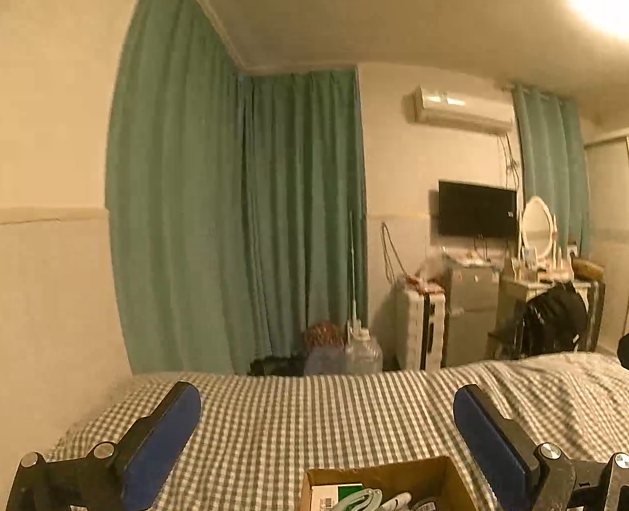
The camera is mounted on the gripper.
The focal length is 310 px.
The straight-line distance between the brown cardboard box at (463, 508) and the small fridge at (470, 305) is seventy-three inches.
The straight-line distance between the wall TV at (477, 208) and the white pen at (396, 501) is ninety-two inches.
The straight-line distance between the point at (95, 251) and the suitcase at (420, 327) is seventy-two inches.
The straight-line distance between the point at (98, 101) and the checked bed at (288, 421) is thirty-nine inches.
